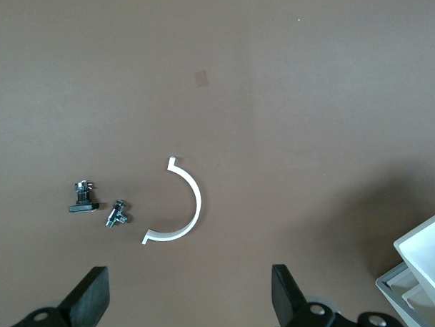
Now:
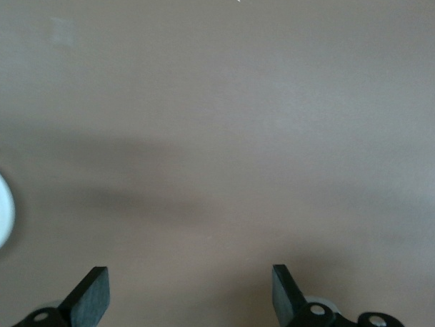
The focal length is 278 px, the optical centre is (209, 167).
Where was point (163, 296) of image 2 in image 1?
[304, 223]
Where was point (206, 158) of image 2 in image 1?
[307, 124]
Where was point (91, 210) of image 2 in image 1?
[244, 178]
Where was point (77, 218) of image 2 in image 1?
[238, 186]
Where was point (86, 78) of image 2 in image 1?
[222, 99]
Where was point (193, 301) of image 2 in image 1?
[325, 221]
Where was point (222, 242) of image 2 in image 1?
[333, 175]
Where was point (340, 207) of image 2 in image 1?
[409, 127]
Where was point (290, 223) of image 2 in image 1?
[376, 149]
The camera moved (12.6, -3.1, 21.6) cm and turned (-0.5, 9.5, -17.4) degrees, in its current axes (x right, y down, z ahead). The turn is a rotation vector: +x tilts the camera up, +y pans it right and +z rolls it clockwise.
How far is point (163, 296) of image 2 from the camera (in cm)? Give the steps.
In image 1: (304, 223)
Lens distortion: small
Without the rotation = (304, 223) rotated by (0.5, -9.5, 17.4) degrees = (236, 237)
Shift in x = 236 − 163 = 73 px
Pixels from centre = 236 − 209 = 27 px
Depth = (focal length × move right − pixels from centre × move ahead) ÷ shift = (278 × 12.6 − 27 × 21.6) ÷ 73 = (3502.8 − 583.2) ÷ 73 = 2919.6 ÷ 73 = 40.0 cm
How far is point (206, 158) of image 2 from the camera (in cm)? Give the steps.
In image 1: (307, 124)
Lens distortion: small
Without the rotation = (307, 124) rotated by (0.5, -9.5, 17.4) degrees = (267, 147)
Shift in x = 267 − 206 = 61 px
Pixels from centre = 267 − 209 = 58 px
Depth = (focal length × move right − pixels from centre × move ahead) ÷ shift = (278 × 12.6 − 58 × 21.6) ÷ 61 = (3502.8 − 1252.8) ÷ 61 = 2250 ÷ 61 = 36.9 cm
